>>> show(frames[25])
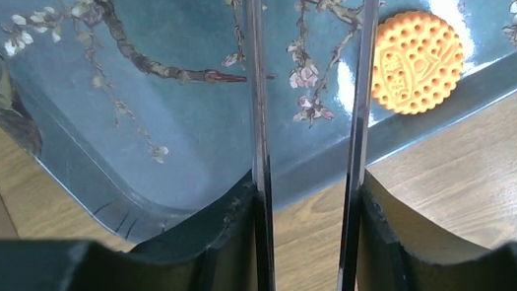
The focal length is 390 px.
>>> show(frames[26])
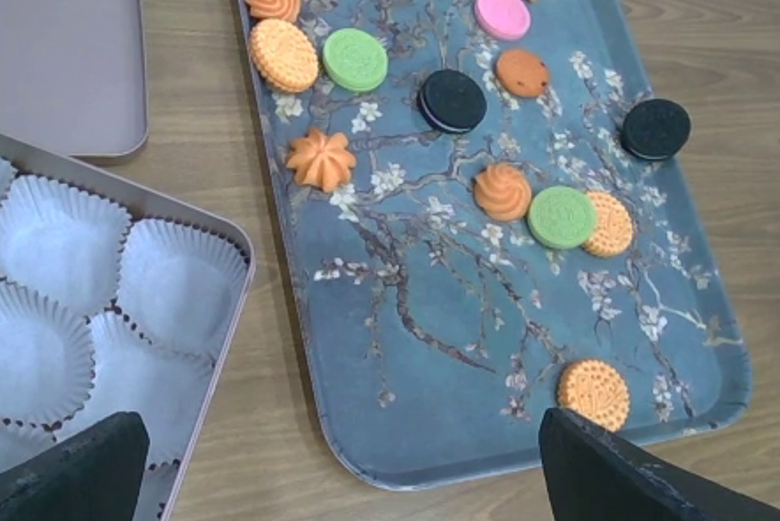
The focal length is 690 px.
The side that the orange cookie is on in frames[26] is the right.
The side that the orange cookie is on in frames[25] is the right.
